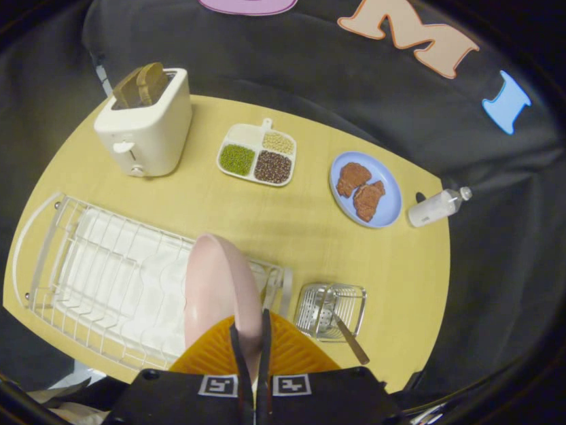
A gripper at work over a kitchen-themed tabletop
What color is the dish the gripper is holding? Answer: Pink
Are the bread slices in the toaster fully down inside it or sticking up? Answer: Sticking up out of the top
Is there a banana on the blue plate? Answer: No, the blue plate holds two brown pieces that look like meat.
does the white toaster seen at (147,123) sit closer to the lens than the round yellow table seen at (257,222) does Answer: Yes.
